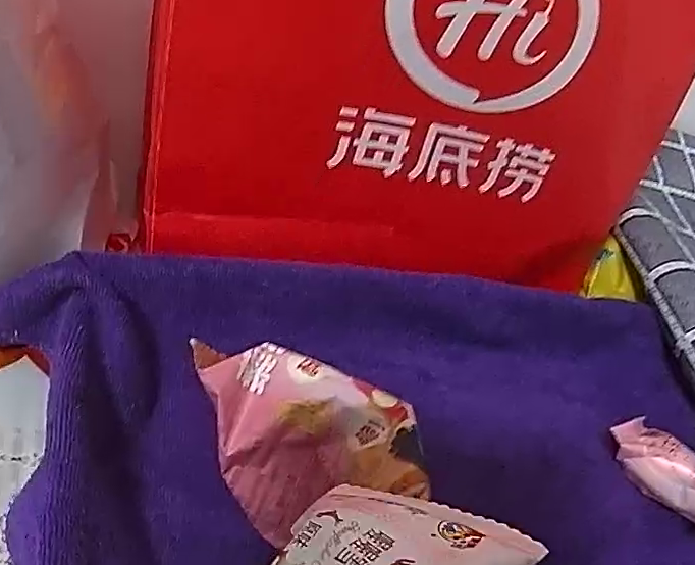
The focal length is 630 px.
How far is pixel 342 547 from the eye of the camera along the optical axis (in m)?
0.108

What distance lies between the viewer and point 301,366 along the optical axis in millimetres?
171

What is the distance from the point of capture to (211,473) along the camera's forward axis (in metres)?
0.198

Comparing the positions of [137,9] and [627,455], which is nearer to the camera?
[627,455]

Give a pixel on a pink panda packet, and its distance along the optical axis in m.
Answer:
[303,428], 0.164 m

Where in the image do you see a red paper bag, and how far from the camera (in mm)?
(436, 31), 215 mm

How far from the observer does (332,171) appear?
0.246m

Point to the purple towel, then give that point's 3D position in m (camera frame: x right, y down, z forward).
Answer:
[508, 387], at (0.073, 0.045, 0.275)

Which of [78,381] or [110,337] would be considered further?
[110,337]

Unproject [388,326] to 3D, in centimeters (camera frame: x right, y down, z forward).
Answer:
(1.8, 1.9, 26.9)

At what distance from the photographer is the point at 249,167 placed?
23.6cm

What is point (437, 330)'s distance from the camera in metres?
0.277

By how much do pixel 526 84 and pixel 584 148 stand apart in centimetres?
4.7

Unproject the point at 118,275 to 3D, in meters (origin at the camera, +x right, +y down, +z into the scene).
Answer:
(-0.083, -0.005, 0.221)

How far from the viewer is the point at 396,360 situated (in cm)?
26.8

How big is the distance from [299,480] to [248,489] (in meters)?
0.017

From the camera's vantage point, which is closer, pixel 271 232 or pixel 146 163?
pixel 146 163

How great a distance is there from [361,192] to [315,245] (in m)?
0.030

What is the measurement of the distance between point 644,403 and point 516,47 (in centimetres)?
18.4

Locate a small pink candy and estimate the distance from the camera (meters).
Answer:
[671,471], 0.239 meters

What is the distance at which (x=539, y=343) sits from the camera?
0.295 m
